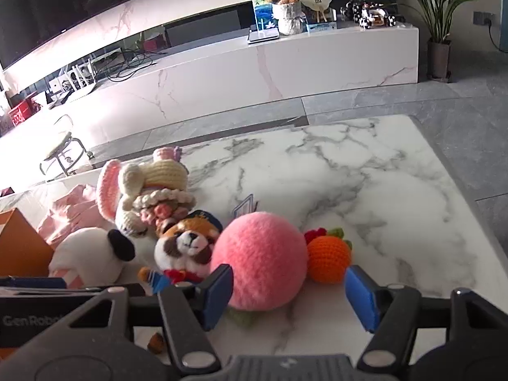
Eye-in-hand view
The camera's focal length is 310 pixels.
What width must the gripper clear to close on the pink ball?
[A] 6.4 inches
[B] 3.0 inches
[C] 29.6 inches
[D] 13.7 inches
B

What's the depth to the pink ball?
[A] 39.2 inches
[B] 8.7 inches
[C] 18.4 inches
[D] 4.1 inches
B

